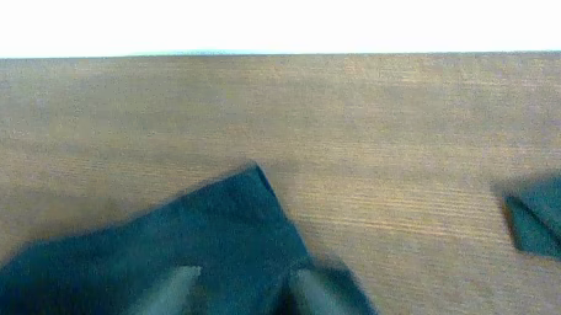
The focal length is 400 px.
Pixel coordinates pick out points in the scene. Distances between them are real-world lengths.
### Could you work out the distance between the point at (181, 235) and the point at (60, 175)? Roughly is fine. Write numbers in words.
thirteen centimetres

### What's the camera's distance to the point at (482, 282)? Roughly is fine. Write numbers in words.
twenty-three centimetres

### How far is the point at (316, 302) to the point at (281, 179)? Roughly is fine. Write numbers in words.
twenty centimetres

### The point at (71, 39) and the point at (60, 175): which of them is farther from the lens?
the point at (71, 39)

